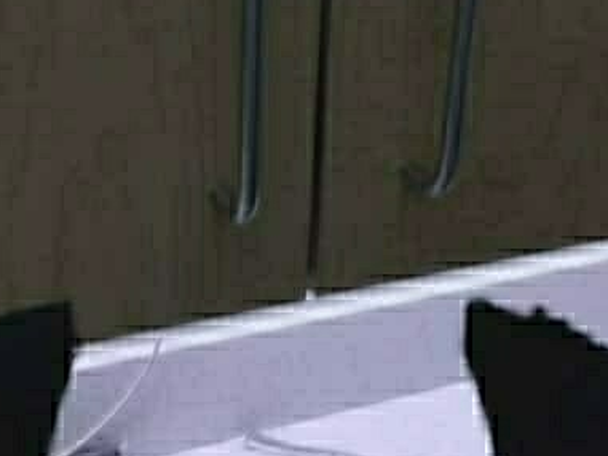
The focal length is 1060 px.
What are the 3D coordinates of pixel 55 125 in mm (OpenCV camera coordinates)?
(-158, -65, 678)

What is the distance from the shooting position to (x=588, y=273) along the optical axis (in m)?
0.906

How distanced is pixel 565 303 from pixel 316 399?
0.239 meters

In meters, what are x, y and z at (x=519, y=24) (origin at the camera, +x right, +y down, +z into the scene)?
(0.161, -0.152, 0.808)

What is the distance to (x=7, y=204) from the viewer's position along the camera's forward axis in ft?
2.239

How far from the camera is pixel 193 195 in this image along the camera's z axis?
74.0 centimetres

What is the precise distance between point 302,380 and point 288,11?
0.901 ft

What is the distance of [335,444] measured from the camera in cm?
80.3

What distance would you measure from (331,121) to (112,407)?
0.256 m

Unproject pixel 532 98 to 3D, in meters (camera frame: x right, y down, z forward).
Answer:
(0.179, -0.102, 0.844)

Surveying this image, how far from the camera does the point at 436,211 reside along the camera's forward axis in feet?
2.762

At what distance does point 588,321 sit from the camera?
36.35 inches

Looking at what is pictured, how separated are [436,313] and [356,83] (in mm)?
200

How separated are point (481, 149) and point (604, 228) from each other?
0.164 m

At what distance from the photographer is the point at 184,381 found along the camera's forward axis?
2.486 feet

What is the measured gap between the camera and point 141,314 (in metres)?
0.752

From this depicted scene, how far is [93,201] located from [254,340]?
0.159m

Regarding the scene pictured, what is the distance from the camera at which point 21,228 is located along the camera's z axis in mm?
692
